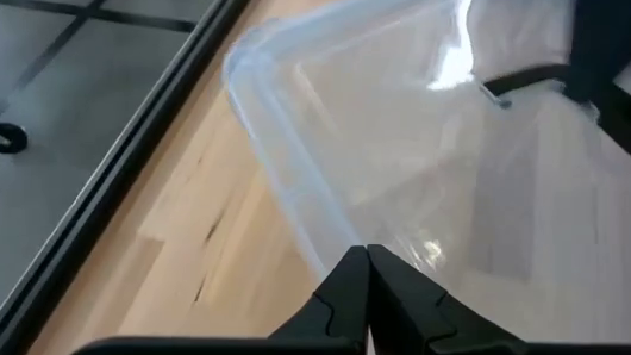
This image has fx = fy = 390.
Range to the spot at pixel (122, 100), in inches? About 64.4 inches.
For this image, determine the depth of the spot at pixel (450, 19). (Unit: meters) About 0.339 meters.
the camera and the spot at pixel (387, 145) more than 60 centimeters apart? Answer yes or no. No.
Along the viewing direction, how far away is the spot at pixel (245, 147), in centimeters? About 32.4 centimeters.
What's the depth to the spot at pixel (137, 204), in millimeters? About 310 millimeters.
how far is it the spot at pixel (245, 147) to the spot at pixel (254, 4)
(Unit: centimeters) About 18.6 centimeters.
